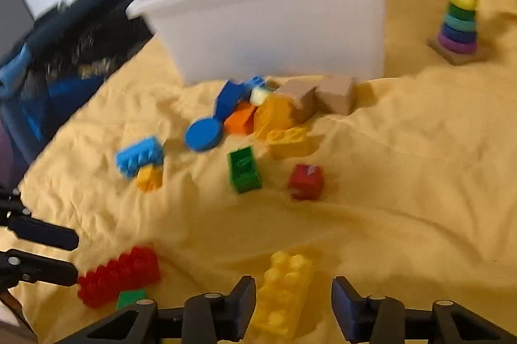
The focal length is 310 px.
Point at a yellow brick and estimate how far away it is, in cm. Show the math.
Position in the image: (282, 293)
Opposite edges: (269, 332), (294, 255)
Size in the image = √((294 − 269)² + (332 − 255)²) = 81 px
Physical size ≈ 4.7 cm
Depth = focal length × physical size / size in the image = 310 × 4.7 / 81 = 18.0 cm
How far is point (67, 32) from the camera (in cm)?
39.9
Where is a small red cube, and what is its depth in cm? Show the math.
Position in the image: (306, 181)
Opposite edges: (288, 181), (324, 184)
Size in the image = √((324 − 288)² + (184 − 181)²) = 36 px
Physical size ≈ 2.6 cm
Depth = focal length × physical size / size in the image = 310 × 2.6 / 36 = 22.4 cm
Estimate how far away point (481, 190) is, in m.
0.194
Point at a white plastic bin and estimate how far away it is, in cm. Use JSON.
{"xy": [272, 17], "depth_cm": 23.1}
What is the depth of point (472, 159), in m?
0.209
